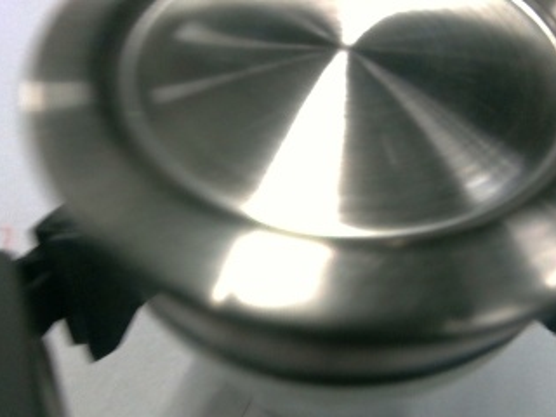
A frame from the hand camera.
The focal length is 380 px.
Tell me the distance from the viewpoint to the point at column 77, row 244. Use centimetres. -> 7.3 centimetres.
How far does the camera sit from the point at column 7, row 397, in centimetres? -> 5.0 centimetres.
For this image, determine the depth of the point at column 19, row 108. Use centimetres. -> 19.3 centimetres.
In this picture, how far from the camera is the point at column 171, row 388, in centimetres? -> 12.2 centimetres.
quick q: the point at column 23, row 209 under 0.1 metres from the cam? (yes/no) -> No.
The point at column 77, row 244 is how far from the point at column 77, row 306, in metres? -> 0.013 metres.
